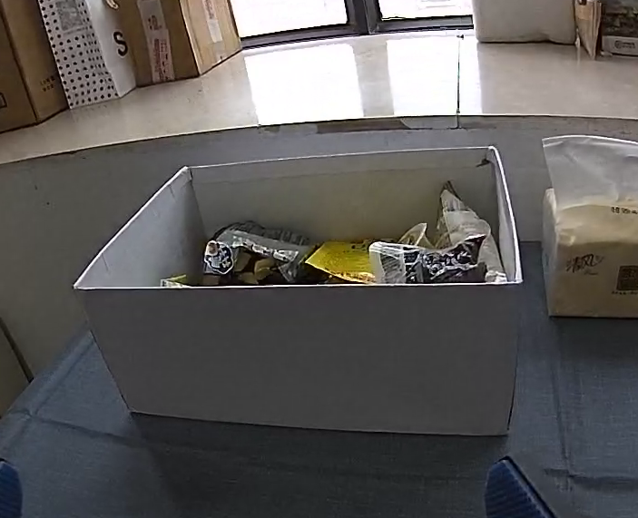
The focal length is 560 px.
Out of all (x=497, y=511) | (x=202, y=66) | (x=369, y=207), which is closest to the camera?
(x=497, y=511)

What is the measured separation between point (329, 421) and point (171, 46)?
0.730 meters

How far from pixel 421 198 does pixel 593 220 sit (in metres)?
0.152

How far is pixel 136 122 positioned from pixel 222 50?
1.141 feet

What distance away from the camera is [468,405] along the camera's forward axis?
335 millimetres

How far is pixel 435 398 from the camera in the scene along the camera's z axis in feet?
1.105

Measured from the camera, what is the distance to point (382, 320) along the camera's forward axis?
0.313m

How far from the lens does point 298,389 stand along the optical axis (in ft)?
1.165

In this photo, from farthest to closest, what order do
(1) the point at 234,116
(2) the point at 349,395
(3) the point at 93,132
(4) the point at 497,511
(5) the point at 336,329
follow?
1. (3) the point at 93,132
2. (1) the point at 234,116
3. (2) the point at 349,395
4. (5) the point at 336,329
5. (4) the point at 497,511

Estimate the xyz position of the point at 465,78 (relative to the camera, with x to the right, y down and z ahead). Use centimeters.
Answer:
(17.8, -21.6, 62.9)

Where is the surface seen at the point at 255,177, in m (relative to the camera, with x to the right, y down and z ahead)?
(-0.058, -0.076, 0.511)

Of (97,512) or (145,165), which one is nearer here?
(97,512)

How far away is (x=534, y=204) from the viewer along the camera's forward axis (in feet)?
1.739

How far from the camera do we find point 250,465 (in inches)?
13.91

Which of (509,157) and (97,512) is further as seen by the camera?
(509,157)

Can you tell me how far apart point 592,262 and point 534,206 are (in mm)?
142

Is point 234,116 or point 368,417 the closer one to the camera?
point 368,417

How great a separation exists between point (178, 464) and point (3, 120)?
78.9 centimetres

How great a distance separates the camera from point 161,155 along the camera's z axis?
24.06 inches

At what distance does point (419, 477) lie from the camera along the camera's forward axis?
327 mm

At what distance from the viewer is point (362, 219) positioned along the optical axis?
1.653 feet

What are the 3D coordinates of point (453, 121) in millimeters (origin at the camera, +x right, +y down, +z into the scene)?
(130, -132, 514)

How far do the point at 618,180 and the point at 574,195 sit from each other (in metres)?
0.041
